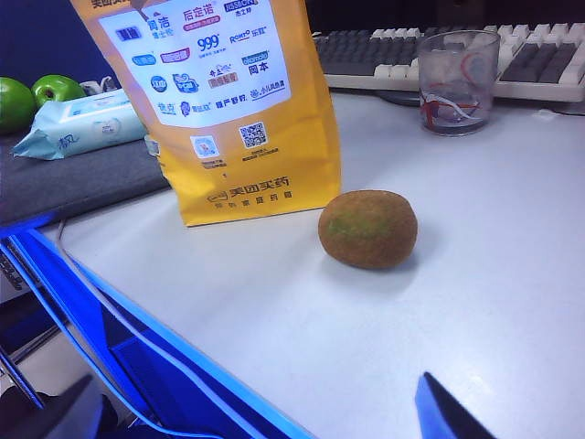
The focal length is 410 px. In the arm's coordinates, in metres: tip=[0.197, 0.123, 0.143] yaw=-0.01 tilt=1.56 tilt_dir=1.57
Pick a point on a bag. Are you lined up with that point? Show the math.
Bag: at (220, 101)
Going straight down, the gripper lands: below the image
Offset right in the image ≈ -0.054 m
Offset up in the image ≈ 0.242 m
Image right, in the arm's axes = (cos(yaw), sin(yaw)) = (cos(-0.01), sin(-0.01)) = (1.000, -0.010)
Image up, in the arm's axes = (-sin(yaw), cos(yaw)) = (0.010, 1.000)
Move = offset right · image right + offset up · image up = -0.054 · (1.000, -0.010) + 0.242 · (0.010, 1.000) = (-0.052, 0.243) m
Goal = tip + move = (0.197, 0.123) + (-0.052, 0.243) = (0.145, 0.366) m
Distance to move = √((-0.052)² + 0.243²) = 0.249 m
Lined up (within 0.02 m)? 0.249 ≥ 0.02, so no
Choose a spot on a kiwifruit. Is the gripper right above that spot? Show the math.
Kiwifruit: at (369, 229)
Going straight down, the gripper lands: below the image
Offset right in the image ≈ 0.039 m
Offset up in the image ≈ 0.174 m
Image right, in the arm's axes = (cos(yaw), sin(yaw)) = (cos(-0.01), sin(-0.01)) = (1.000, -0.010)
Image up, in the arm's axes = (-sin(yaw), cos(yaw)) = (0.010, 1.000)
Move = offset right · image right + offset up · image up = 0.039 · (1.000, -0.010) + 0.174 · (0.010, 1.000) = (0.041, 0.174) m
Goal = tip + move = (0.197, 0.123) + (0.041, 0.174) = (0.238, 0.297) m
Distance to move = √(0.041² + 0.174²) = 0.179 m
Lined up (within 0.02 m)? 0.179 ≥ 0.02, so no
